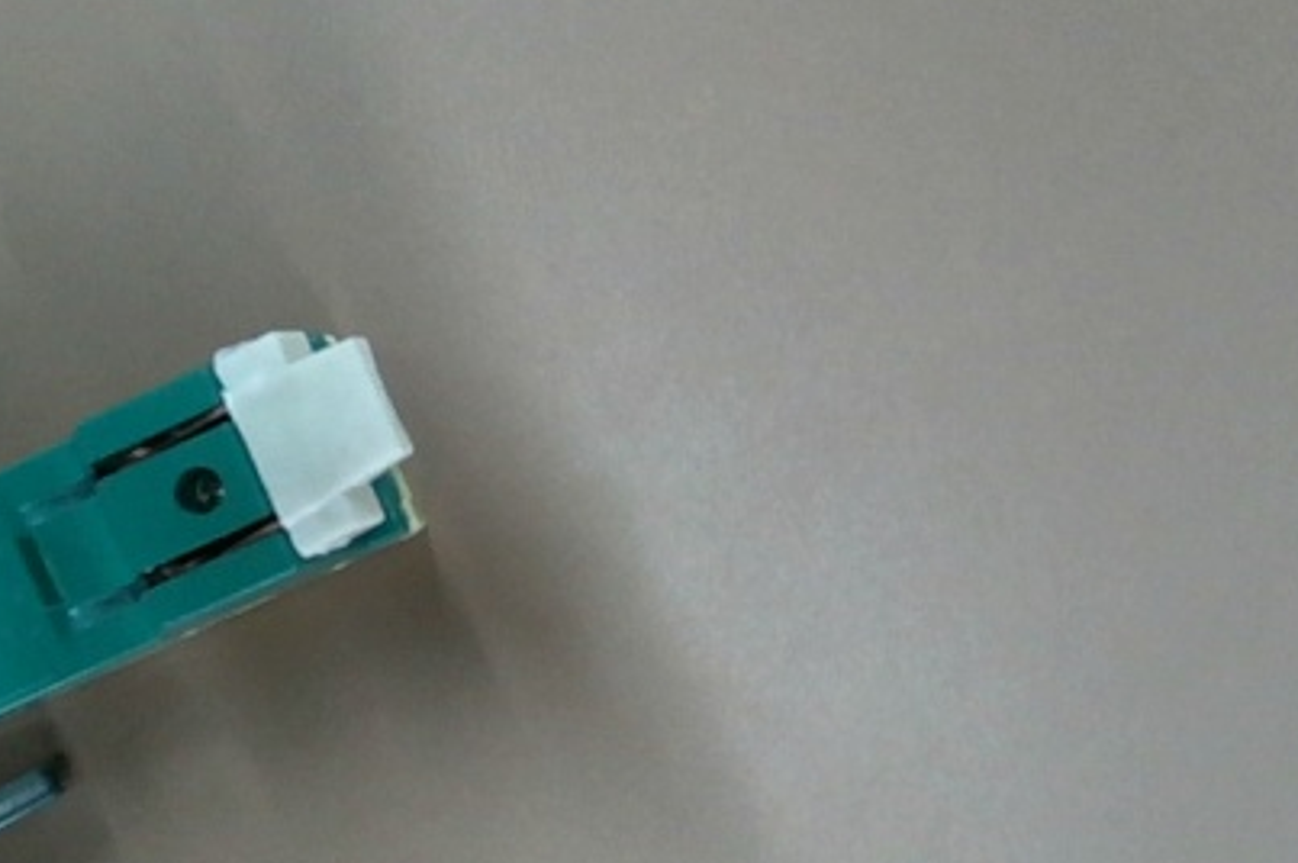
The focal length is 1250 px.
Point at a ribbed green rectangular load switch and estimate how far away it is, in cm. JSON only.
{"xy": [233, 484], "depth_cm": 22.6}
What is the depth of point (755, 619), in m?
0.276
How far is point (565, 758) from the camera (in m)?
0.277
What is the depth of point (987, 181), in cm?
27.4
